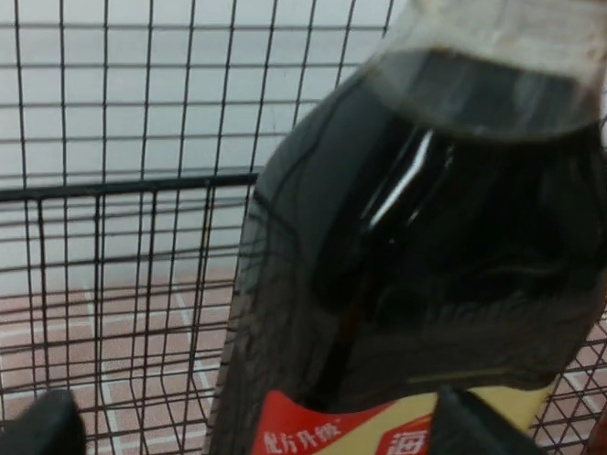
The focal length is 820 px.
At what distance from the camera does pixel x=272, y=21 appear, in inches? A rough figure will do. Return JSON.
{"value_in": 15}
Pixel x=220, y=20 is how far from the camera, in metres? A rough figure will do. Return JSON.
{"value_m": 0.38}
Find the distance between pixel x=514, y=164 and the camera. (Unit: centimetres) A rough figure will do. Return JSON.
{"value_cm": 12}
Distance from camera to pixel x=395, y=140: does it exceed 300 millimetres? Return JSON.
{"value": false}
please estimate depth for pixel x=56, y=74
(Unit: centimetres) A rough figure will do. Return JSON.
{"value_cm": 37}
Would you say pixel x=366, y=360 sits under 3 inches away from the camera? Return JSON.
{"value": false}
